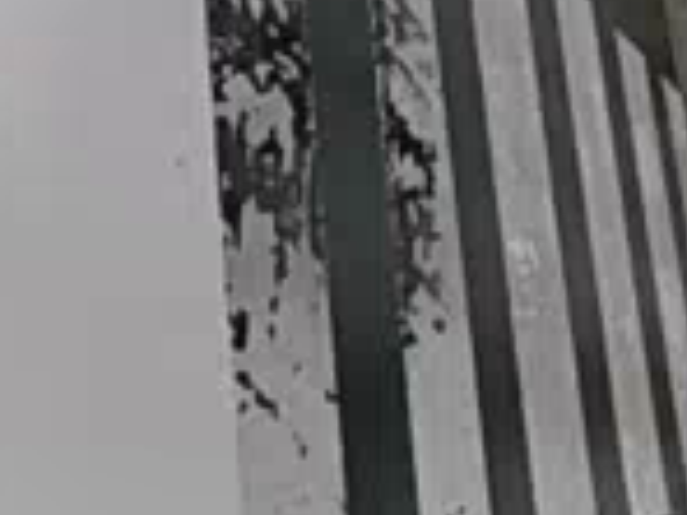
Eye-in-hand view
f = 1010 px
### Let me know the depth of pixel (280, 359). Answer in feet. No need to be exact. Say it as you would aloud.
six feet

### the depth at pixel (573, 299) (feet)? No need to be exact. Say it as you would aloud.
twelve feet

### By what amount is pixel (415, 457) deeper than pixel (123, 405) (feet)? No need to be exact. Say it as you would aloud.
six feet

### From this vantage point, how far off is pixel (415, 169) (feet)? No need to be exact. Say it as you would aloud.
nine feet

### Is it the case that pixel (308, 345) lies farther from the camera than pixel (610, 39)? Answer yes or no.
no

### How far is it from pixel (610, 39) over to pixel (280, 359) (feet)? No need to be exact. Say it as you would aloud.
eleven feet

